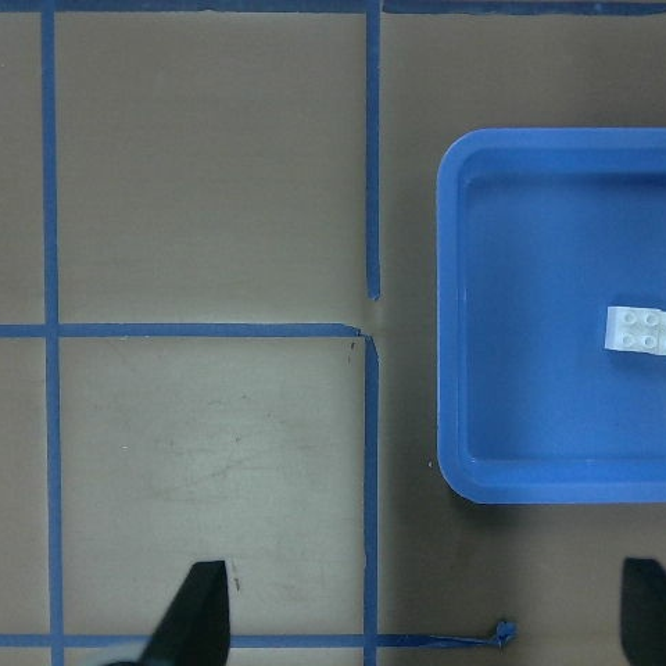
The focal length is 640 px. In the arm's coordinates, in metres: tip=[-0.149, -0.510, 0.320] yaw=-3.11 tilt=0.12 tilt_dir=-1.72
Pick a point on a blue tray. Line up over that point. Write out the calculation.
Blue tray: at (564, 225)
Spot straight below the gripper: (390, 412)
Error right in the image ≈ 0.133 m
Error up in the image ≈ 0.138 m
Image right, in the arm's axes = (cos(yaw), sin(yaw)) = (cos(-3.11), sin(-3.11)) = (-1.000, -0.032)
Image up, in the arm's axes = (-sin(yaw), cos(yaw)) = (0.032, -1.000)
Move = error right * image right + error up * image up = 0.133 * (-1.000, -0.032) + 0.138 * (0.032, -1.000) = (-0.129, -0.142) m
New position = tip + move = (-0.149, -0.510) + (-0.129, -0.142) = (-0.278, -0.652) m
Length of the move = sqrt((-0.129)^2 + (-0.142)^2) = 0.192 m
Lined up before moving (within 0.02 m)? 0.192 >= 0.02, so no
